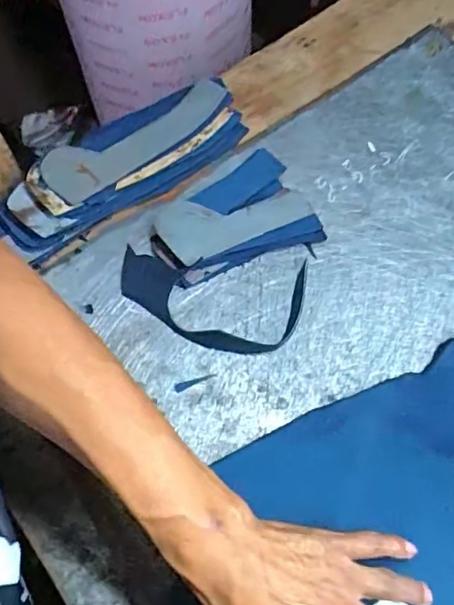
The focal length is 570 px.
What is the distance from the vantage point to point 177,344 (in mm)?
483

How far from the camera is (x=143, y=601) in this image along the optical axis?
401mm

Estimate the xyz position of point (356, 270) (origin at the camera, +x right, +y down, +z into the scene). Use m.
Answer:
(0.116, -0.028, 0.516)

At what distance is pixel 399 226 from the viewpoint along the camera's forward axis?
534 mm

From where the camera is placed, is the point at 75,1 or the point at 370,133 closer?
the point at 370,133

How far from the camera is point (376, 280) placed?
1.682 ft

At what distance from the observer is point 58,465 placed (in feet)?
1.443

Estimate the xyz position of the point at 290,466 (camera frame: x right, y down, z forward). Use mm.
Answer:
(49, 125, 436)

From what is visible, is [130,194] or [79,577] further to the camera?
[130,194]

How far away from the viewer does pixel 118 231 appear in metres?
0.521

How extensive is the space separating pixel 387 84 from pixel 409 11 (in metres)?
0.111

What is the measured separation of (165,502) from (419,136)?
0.442 m

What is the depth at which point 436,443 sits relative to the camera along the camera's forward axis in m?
0.429

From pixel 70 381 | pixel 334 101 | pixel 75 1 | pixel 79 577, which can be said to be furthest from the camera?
pixel 75 1

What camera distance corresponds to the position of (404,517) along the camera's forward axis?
0.418 meters

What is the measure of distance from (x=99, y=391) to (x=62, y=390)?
0.020 m

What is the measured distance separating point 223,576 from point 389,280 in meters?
0.297

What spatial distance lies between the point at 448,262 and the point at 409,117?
167 millimetres

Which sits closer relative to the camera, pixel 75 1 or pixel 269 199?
pixel 269 199

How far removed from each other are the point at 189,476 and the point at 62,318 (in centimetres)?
11.7

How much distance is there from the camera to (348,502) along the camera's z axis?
42.5 centimetres

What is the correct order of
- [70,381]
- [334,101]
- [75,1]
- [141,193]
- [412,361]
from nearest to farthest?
1. [70,381]
2. [412,361]
3. [141,193]
4. [334,101]
5. [75,1]

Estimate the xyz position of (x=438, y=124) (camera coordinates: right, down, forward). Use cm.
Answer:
(21.4, -18.0, 58.5)
